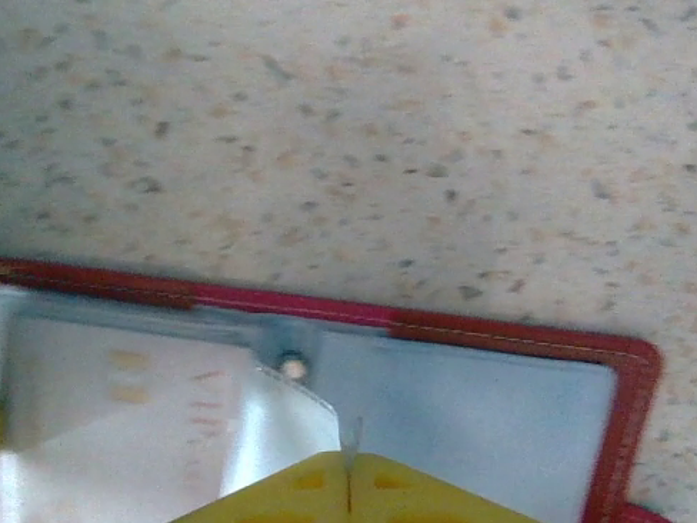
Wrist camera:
At what distance from the camera does the little stud at <294, 366> appear? Use a full sentence.
Answer:
From the look of it, the little stud at <294, 366> is 118 millimetres from the camera.
What is the distance between the little stud at <294, 366> and pixel <206, 22>, measured point to point? Use a full sentence.
Answer:
The direct distance between the little stud at <294, 366> and pixel <206, 22> works out to 71 millimetres.
Give the depth of pixel <616, 397> relative to the camera. Tell me briefly.
Answer:
From the lens, pixel <616, 397> is about 122 millimetres away.
Quick sanity check: pixel <390, 29> more than 190 millimetres out from the camera? Yes or no?
Answer:
no
Compute the depth of pixel <172, 239> in camera coordinates. Use a full sentence.
Answer:
Relative to the camera, pixel <172, 239> sits at a depth of 118 millimetres.
Based on this photo, what's the distance between pixel <52, 263> and pixel <172, 239>? Tell me briefly.
Answer:
The 3D distance between pixel <52, 263> and pixel <172, 239> comes to 28 millimetres.
How far back from the lens is pixel <17, 435>? Tell me briefly.
Answer:
Pixel <17, 435> has a depth from the camera of 121 millimetres.
